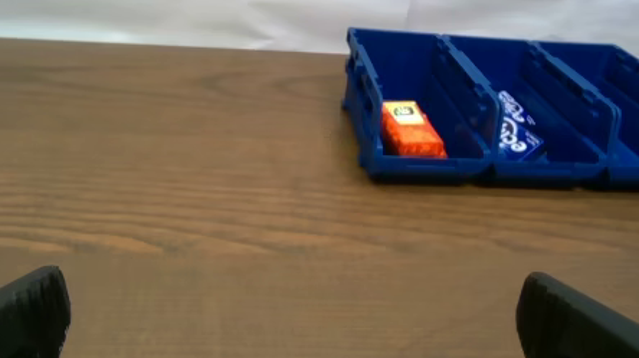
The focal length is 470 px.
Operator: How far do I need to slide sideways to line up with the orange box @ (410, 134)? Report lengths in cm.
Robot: Should be 8.6 cm right.
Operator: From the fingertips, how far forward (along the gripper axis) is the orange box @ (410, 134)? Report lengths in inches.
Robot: Roughly 10.8 in.
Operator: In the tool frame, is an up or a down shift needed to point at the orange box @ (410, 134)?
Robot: Move down.
